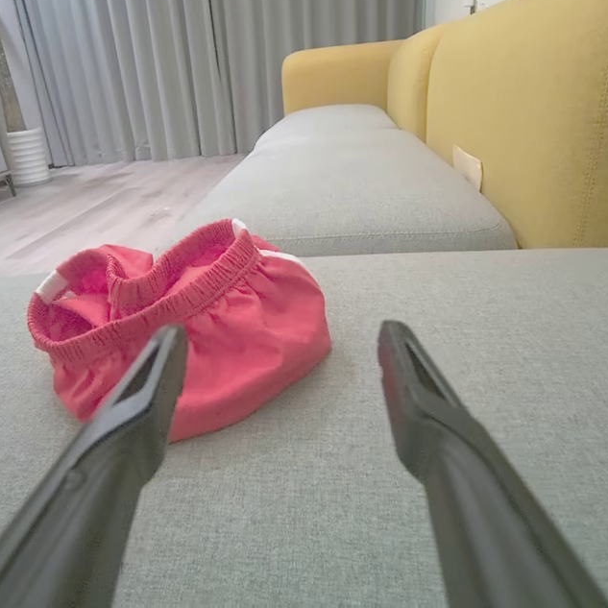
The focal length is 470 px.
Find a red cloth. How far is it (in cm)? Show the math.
Location: (225, 287)
Edge pixels: (52, 362), (323, 303)
Span in the image = √((323 - 52)² + (362 - 303)²) = 277 px
True span ≈ 16.2 cm
Distance = focal length · true span / span in the image = 470 · 16.2 / 277 = 27.5 cm
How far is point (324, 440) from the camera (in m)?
0.252
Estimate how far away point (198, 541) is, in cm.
21.1
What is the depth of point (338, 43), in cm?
348.2
